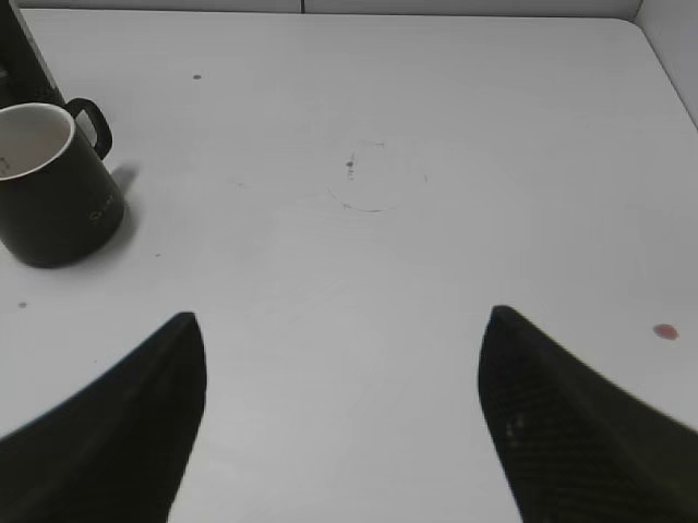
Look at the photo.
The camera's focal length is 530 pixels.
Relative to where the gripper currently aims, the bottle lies 25.4 cm left and 1.0 cm up.
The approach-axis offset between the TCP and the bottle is 36.4 cm.
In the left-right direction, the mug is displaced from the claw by 18.6 cm left.
